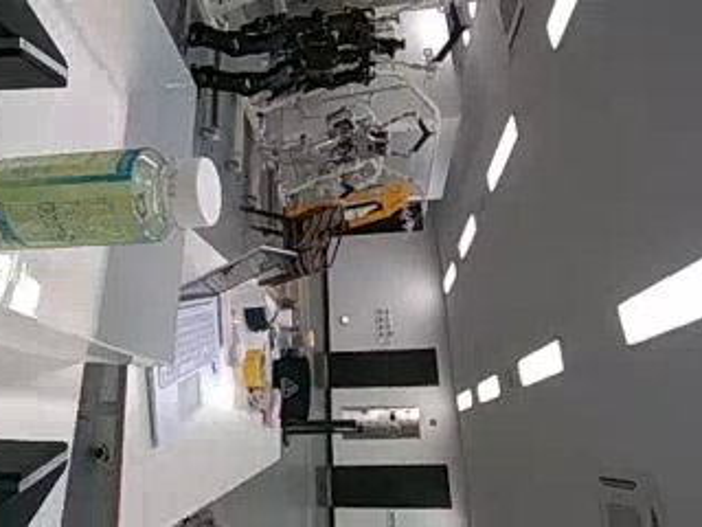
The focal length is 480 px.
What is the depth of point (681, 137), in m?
2.659
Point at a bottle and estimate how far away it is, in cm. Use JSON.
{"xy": [84, 200], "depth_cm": 25.7}
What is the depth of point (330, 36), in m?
2.756
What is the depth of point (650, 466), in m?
2.855
